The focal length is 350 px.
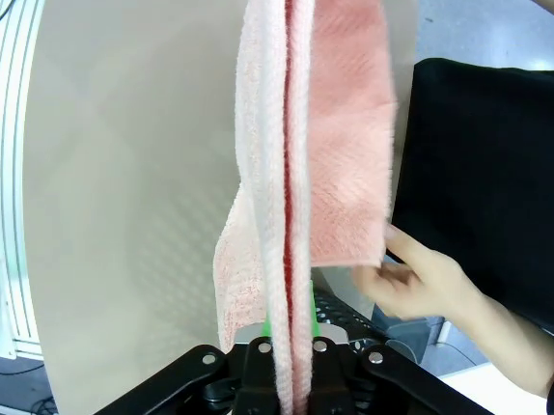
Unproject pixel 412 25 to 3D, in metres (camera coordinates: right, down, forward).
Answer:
(0.234, -0.316, 0.517)

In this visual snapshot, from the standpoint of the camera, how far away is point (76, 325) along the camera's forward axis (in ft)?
1.576

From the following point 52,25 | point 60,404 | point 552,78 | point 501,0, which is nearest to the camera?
point 552,78

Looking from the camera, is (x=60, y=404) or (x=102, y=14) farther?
(x=60, y=404)

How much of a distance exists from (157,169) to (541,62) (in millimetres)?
2512

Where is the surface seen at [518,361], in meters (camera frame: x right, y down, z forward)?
(0.289, 0.182, 0.317)

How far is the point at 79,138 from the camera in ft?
1.410

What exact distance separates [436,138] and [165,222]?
16.70 inches

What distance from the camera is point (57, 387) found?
490mm

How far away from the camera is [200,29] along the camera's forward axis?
44.1cm

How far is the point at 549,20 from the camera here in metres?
1.686

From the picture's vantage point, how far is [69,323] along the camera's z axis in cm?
47.7

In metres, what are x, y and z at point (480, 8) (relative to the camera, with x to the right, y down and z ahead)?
(1.163, -1.153, 1.534)

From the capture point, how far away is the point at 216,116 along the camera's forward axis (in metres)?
0.474

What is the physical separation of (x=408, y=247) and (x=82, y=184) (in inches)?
16.87

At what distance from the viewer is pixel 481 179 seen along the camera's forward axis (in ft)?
1.348

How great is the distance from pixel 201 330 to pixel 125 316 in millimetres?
125

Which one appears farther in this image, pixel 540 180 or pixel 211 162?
pixel 211 162

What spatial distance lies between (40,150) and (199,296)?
12.98 inches

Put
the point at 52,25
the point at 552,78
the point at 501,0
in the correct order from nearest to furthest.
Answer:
1. the point at 552,78
2. the point at 52,25
3. the point at 501,0

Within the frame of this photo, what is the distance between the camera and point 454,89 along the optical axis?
463 mm

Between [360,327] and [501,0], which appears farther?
[501,0]

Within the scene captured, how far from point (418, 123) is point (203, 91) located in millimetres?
340
